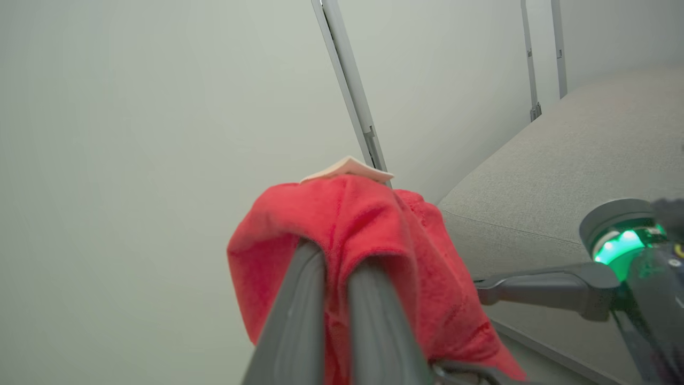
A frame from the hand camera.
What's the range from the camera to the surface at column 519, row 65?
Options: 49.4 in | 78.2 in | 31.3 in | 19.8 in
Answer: 49.4 in
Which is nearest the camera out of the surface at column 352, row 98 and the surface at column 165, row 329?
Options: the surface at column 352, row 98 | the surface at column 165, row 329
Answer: the surface at column 165, row 329
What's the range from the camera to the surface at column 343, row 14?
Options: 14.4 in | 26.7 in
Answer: 26.7 in
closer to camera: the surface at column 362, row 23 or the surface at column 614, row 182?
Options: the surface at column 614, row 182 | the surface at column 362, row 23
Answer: the surface at column 614, row 182
